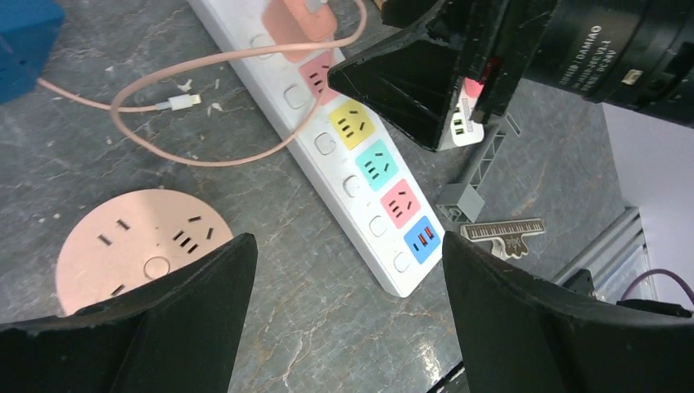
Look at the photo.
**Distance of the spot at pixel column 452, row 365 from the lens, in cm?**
Approximately 38.7 cm.

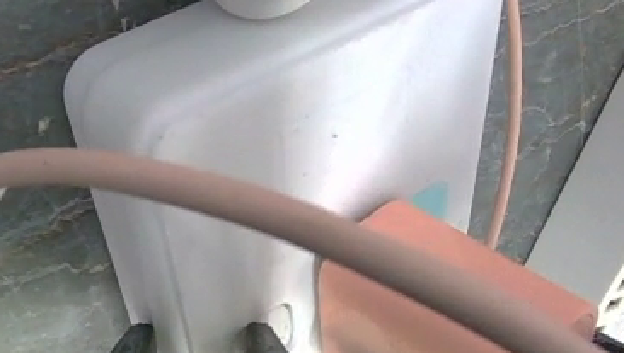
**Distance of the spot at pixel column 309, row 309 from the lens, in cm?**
Approximately 15.1 cm.

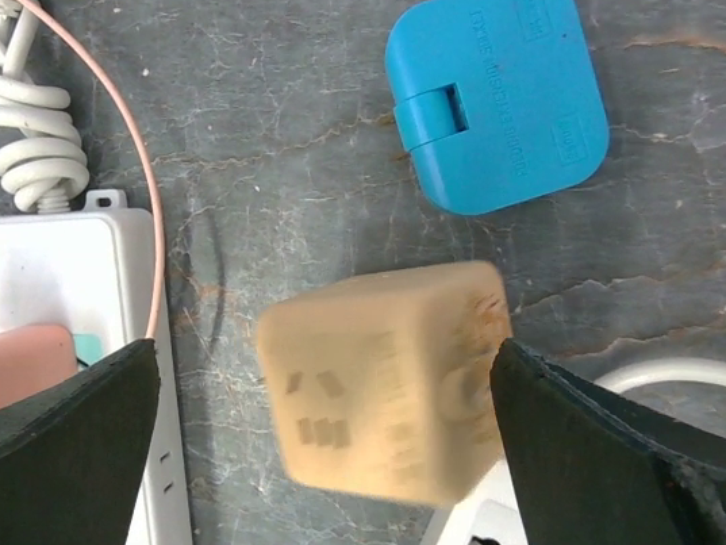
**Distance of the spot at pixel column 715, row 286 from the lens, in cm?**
Approximately 19.1 cm.

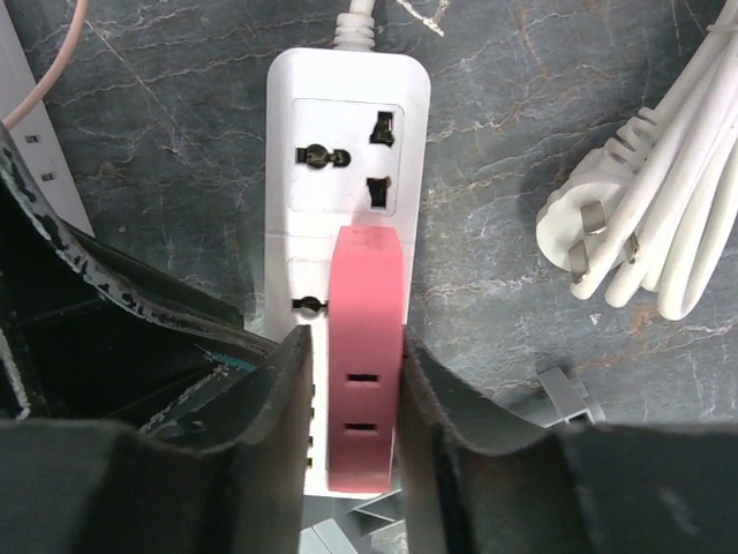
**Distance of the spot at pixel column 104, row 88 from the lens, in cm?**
Approximately 17.5 cm.

